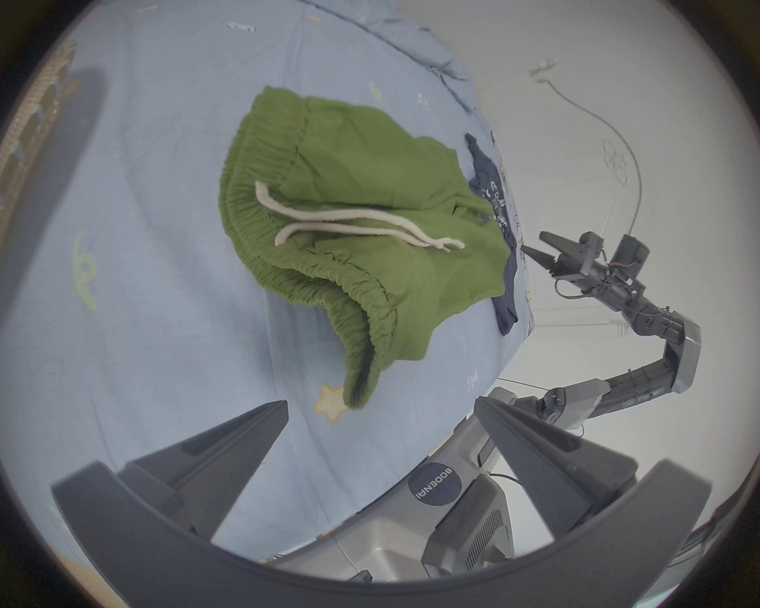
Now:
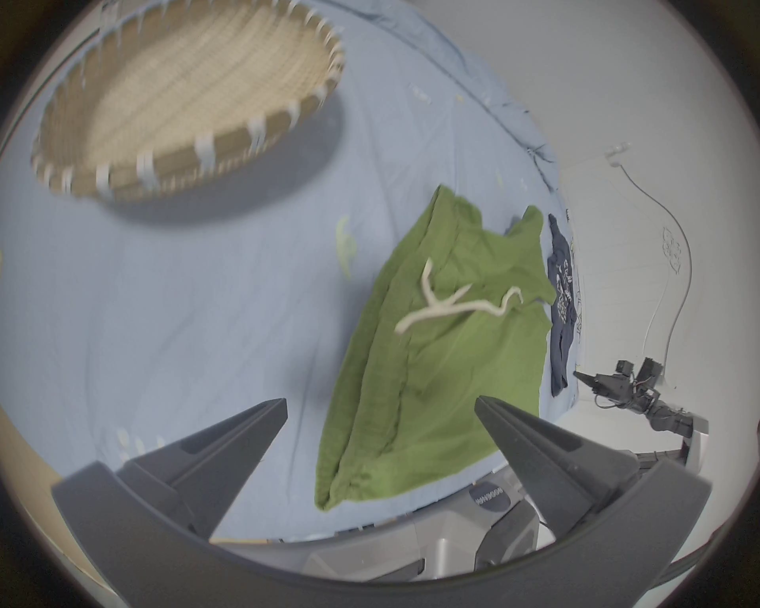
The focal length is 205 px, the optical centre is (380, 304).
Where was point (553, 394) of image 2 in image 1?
[503, 333]
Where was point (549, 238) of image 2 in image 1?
[469, 159]
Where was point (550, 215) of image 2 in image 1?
[467, 135]
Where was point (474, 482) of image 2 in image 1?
[416, 467]
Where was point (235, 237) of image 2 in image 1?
out of view
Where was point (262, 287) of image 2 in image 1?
out of view
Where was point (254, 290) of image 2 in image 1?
out of view
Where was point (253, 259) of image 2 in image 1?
out of view
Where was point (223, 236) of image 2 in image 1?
out of view
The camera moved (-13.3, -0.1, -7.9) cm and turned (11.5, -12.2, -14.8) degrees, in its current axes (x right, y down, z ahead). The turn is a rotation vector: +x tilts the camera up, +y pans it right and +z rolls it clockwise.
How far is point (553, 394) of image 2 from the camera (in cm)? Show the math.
Match in image 1: (503, 333)
Lens distortion: too large to triangulate
Estimated depth ≈ 47.2 cm
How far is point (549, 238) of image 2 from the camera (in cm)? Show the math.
Match in image 1: (469, 159)
Lens distortion: too large to triangulate
Estimated depth ≈ 55.5 cm
